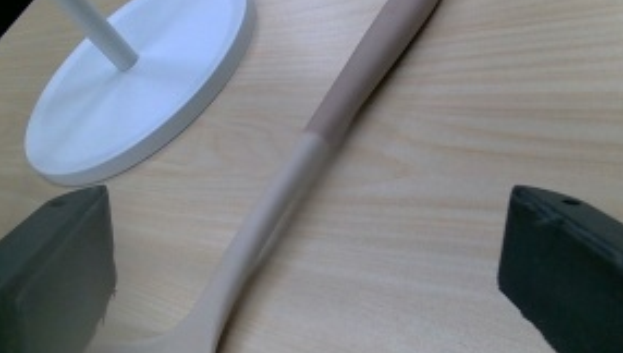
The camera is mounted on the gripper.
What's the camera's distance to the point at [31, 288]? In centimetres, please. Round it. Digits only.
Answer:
6
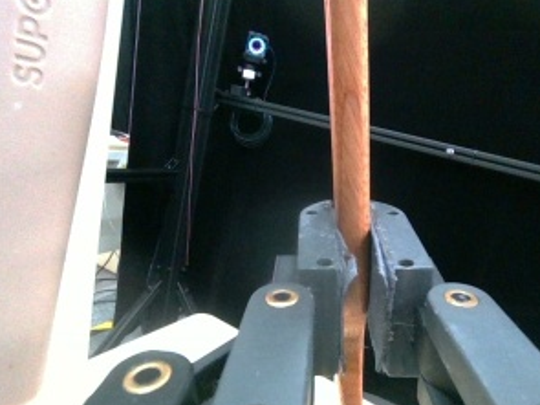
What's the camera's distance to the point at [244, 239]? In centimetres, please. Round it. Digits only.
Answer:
154
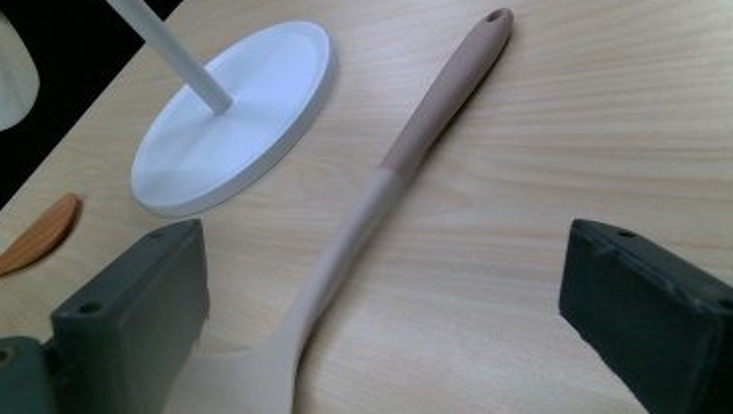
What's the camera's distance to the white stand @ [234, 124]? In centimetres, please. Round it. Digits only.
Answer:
33
